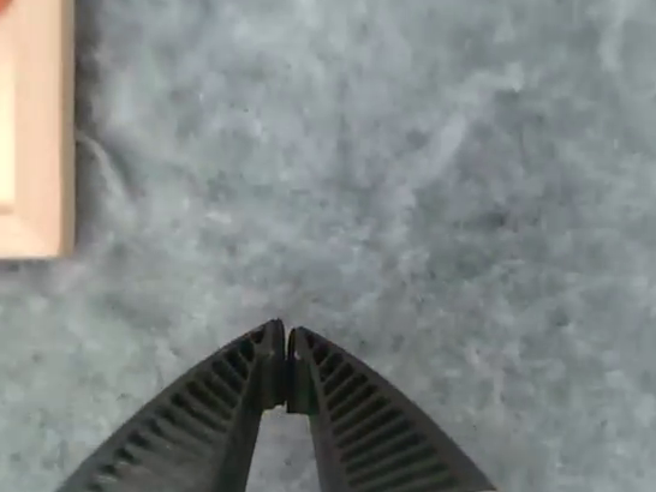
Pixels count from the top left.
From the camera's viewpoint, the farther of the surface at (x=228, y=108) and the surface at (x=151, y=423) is the surface at (x=228, y=108).
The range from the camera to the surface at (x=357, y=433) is 0.095 m.
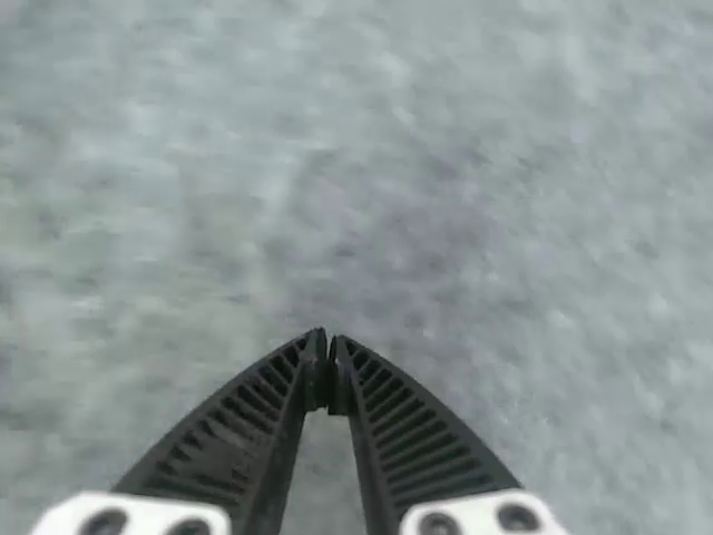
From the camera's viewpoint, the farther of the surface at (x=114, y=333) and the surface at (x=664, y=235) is the surface at (x=664, y=235).
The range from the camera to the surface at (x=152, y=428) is 0.134 m.
